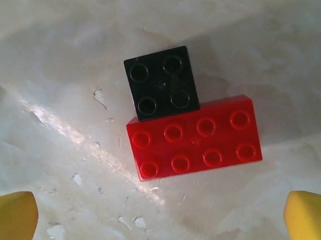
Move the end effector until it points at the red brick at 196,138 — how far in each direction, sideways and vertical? right by 1.7 cm; up by 0.2 cm
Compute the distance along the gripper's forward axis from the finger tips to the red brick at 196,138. 4.0 cm
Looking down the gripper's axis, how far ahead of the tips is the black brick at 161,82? 5.0 cm
